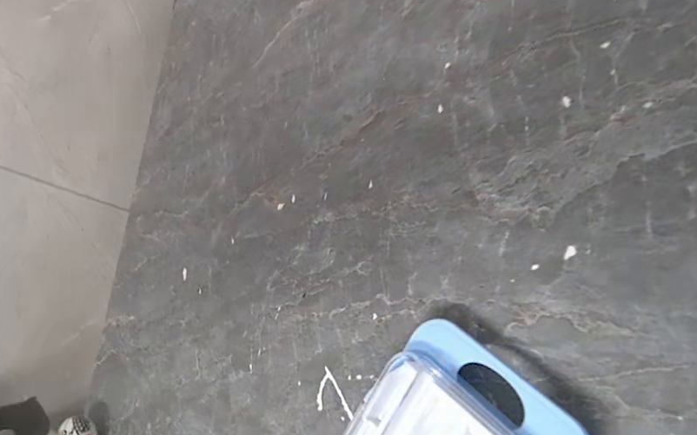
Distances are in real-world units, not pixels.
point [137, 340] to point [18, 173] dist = 0.23 m
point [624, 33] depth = 0.29 m
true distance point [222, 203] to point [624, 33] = 0.31 m
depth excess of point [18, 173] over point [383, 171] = 0.24 m
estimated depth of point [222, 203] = 0.49 m
